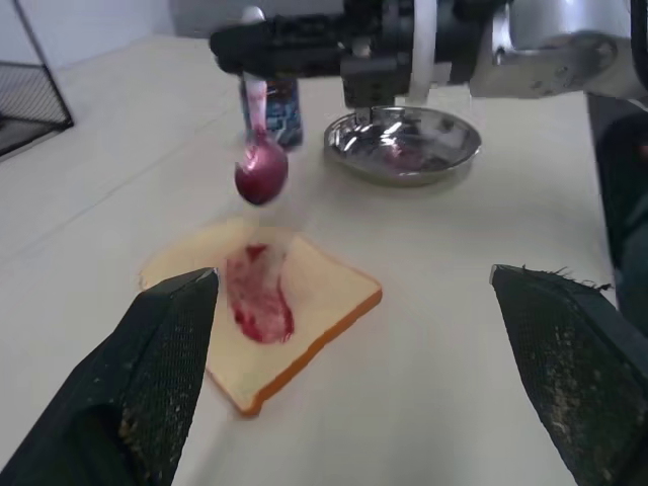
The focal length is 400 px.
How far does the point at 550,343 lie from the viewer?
7.6cm

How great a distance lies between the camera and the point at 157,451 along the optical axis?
6.6 centimetres

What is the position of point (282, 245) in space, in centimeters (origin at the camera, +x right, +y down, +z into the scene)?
(-2.8, -0.1, 26.9)

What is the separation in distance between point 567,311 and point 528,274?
16mm

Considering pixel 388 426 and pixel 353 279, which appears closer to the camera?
pixel 388 426

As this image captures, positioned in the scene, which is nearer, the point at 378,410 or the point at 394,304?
the point at 378,410

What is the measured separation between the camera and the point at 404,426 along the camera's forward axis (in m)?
0.185

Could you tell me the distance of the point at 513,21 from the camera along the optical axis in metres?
0.196

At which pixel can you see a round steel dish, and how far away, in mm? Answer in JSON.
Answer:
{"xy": [404, 142], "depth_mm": 384}

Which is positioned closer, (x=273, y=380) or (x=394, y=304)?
(x=273, y=380)

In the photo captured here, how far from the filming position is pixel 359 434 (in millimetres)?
184

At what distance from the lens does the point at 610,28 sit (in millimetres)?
187

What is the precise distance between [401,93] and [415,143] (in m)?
0.166

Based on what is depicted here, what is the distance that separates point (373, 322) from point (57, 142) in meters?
0.432

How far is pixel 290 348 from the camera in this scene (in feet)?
0.677

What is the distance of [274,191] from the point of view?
0.735 ft

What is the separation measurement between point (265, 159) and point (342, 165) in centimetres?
17.1

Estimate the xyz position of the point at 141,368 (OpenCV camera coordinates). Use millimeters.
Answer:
(-28, 19, 61)
